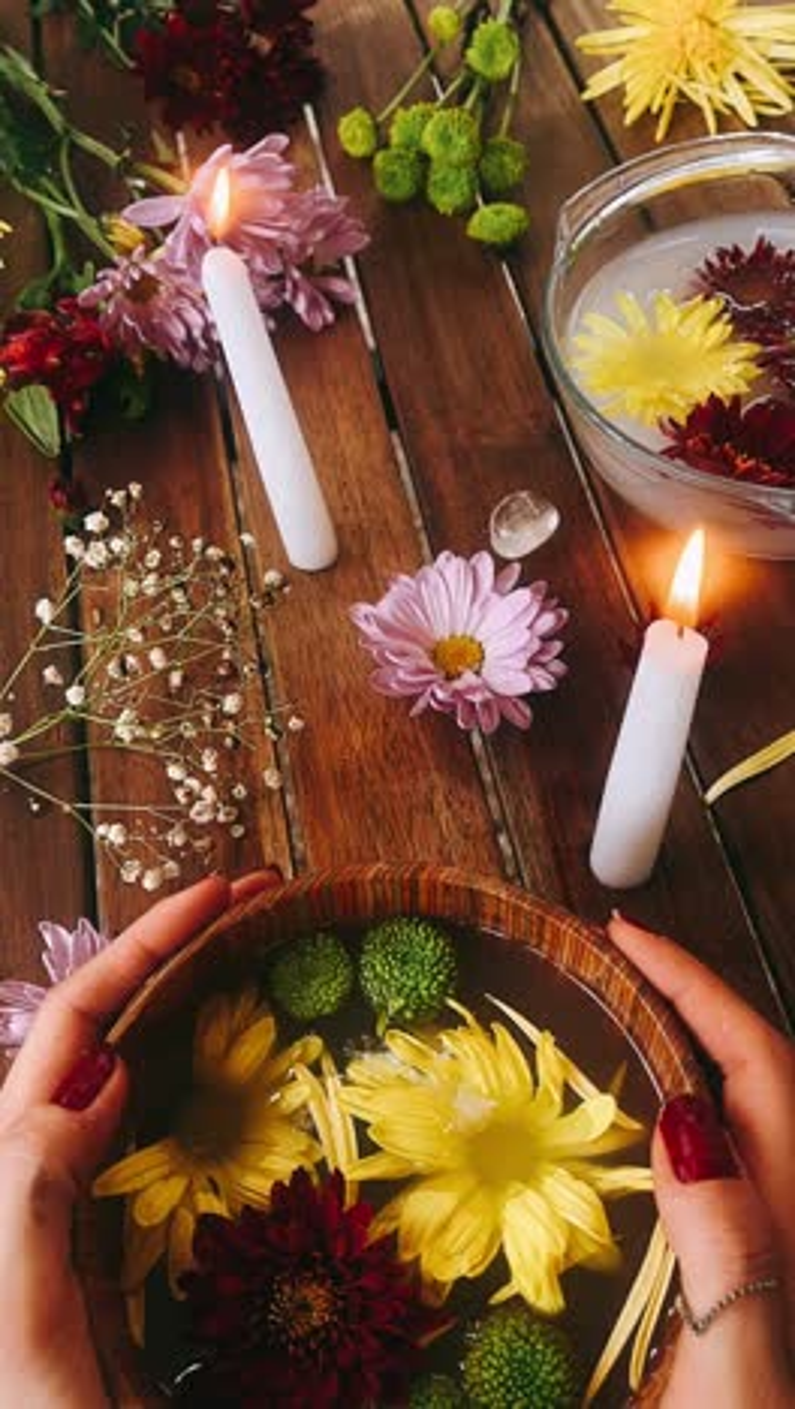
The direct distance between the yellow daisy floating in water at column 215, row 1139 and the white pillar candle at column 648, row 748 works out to 0.17 meters.
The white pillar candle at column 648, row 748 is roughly 0.02 meters across.
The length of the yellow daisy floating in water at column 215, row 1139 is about 0.09 meters.
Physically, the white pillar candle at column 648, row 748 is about 0.11 meters in length.
